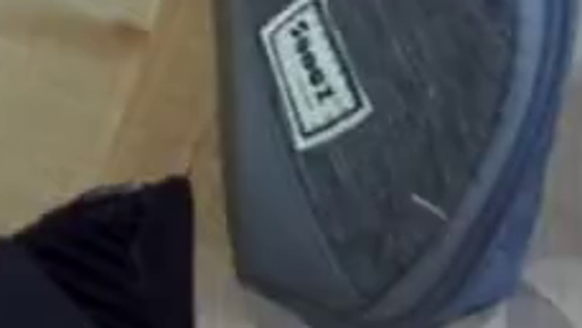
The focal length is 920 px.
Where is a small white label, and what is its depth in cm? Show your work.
Position in the image: (321, 95)
Endpoints: (277, 82), (343, 55)
Span in pixels = √((343 - 277)² + (82 - 55)²) = 71 px
Actual span ≈ 1.7 cm
Depth = focal length · actual span / span in pixels = 920 · 1.7 / 71 = 22.0 cm
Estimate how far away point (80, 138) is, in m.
0.25
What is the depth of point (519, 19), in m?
0.18
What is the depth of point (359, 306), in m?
0.21
